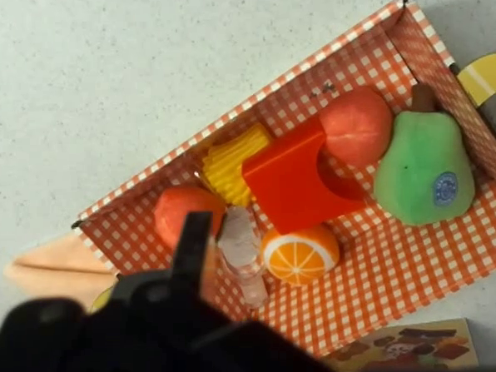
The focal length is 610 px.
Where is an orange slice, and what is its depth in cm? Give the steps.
Pixel: (303, 253)
Edge pixels: (264, 259), (339, 252)
Size in pixels = sqrt((339 - 264)^2 + (259 - 252)^2) = 75 px
Real size ≈ 5.7 cm
Depth = focal length * real size / size in pixels = 610 * 5.7 / 75 = 46.4 cm
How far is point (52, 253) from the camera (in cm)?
53.8
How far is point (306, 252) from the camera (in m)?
0.456
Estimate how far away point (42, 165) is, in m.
0.515
